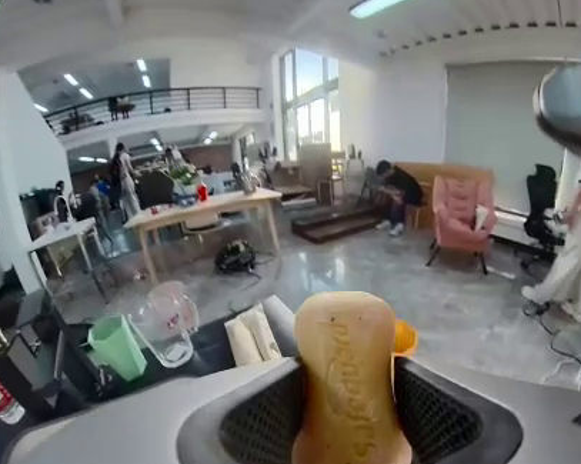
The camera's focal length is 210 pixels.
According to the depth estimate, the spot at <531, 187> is 1.66 metres from the camera.
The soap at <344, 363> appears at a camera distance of 0.07 metres.
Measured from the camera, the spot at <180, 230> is 2.86 metres away.
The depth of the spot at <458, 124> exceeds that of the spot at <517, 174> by 0.57 metres.
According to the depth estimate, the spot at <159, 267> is 2.52 metres from the camera.
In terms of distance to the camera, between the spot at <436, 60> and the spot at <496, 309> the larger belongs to the spot at <436, 60>.
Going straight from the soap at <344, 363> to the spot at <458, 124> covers 3.83 metres.
